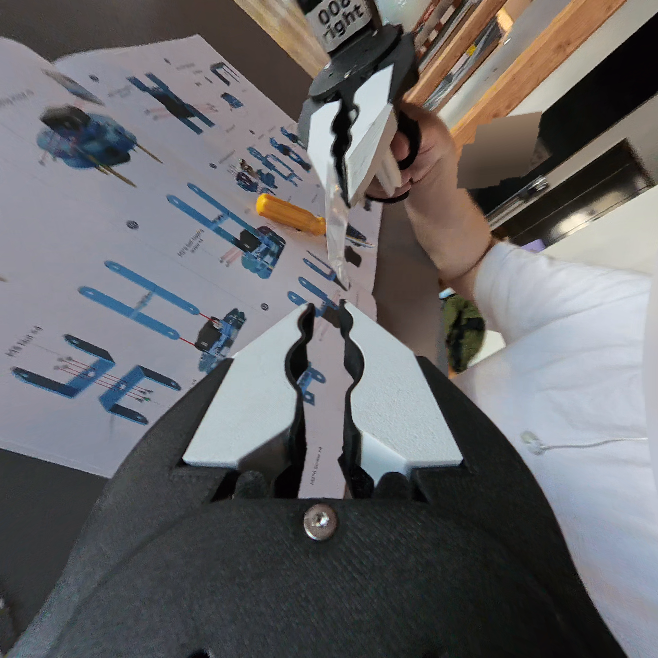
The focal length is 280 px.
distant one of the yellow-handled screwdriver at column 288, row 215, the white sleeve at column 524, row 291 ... the white sleeve
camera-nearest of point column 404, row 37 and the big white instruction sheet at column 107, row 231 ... the big white instruction sheet at column 107, row 231
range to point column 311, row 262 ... 23.5cm
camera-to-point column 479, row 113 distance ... 190.3cm
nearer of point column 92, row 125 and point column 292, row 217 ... point column 92, row 125
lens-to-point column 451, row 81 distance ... 454.8cm
